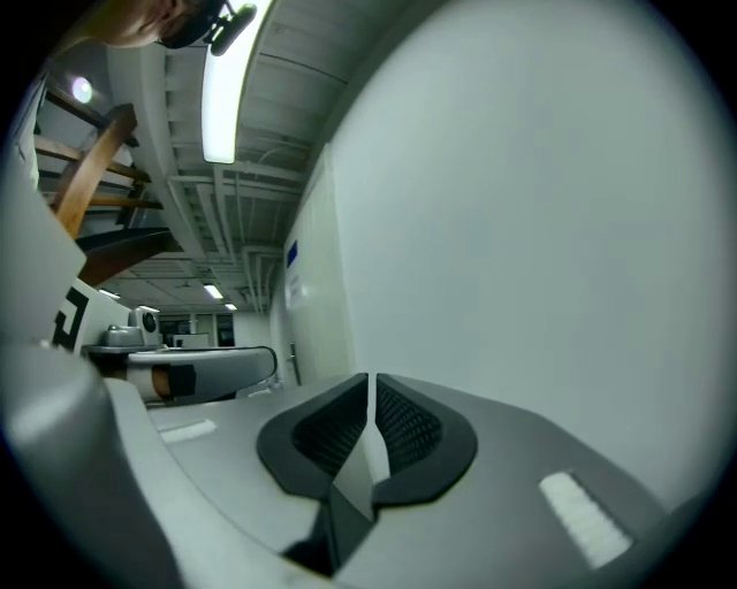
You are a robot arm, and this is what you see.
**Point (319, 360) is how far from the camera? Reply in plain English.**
That's 31.3 in.

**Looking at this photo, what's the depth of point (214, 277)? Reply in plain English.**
The camera is 107.0 in from point (214, 277).

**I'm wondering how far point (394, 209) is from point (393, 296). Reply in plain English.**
About 8.1 in.

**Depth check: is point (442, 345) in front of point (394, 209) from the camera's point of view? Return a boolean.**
true

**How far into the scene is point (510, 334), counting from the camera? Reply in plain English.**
Around 8.3 in.

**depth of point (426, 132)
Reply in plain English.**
It's about 11.7 in away.

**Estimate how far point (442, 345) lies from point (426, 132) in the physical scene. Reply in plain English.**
My estimate is 17.8 in.

